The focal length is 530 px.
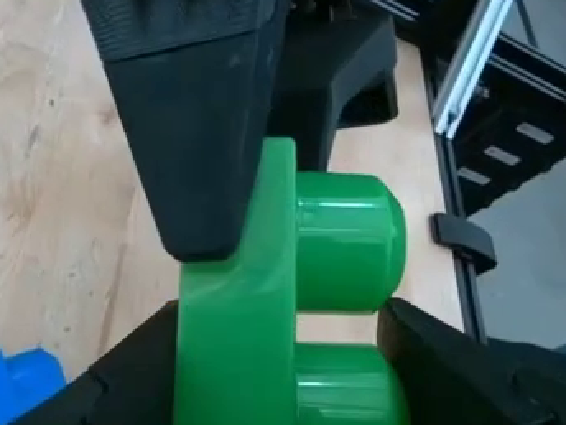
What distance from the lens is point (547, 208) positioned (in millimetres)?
2133

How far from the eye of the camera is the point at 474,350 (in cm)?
8.3

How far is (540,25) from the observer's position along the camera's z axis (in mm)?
2916

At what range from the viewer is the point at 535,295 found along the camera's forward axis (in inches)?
71.51

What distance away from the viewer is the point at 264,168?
0.100 meters

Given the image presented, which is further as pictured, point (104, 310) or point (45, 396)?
point (104, 310)

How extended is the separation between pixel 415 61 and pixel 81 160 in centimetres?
35.0

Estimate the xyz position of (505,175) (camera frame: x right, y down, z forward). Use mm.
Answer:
(262, -43, 659)

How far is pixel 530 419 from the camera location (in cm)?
6.3

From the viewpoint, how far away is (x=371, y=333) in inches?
12.86

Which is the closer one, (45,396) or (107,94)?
(45,396)

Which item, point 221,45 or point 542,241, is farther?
point 542,241

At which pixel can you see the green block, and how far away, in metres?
(287, 333), 0.089 metres

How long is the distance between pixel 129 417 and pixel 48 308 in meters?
0.197

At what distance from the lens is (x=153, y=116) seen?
0.277ft

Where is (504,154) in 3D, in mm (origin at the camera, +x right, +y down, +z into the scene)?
(250, -66, 634)

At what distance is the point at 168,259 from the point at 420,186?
8.79 inches

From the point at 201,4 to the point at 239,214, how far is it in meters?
0.034
